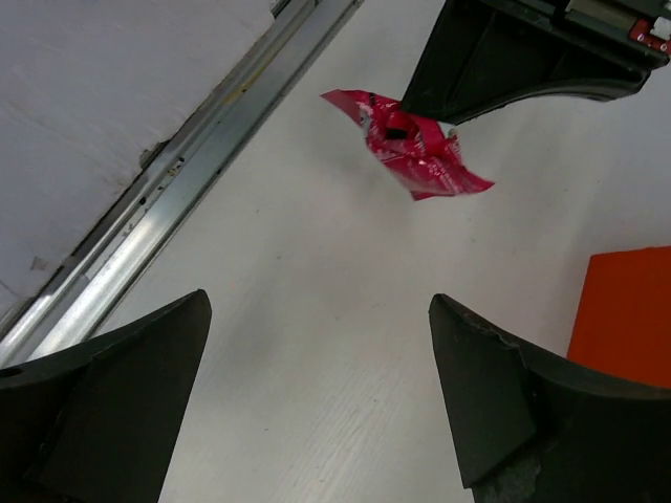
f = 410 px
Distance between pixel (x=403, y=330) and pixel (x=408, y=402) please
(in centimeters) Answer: Roughly 5.8 centimeters
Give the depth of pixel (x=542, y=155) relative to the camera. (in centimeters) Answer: Roughly 40.4 centimeters
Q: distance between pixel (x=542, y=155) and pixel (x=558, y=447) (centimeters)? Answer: Roughly 40.1 centimeters
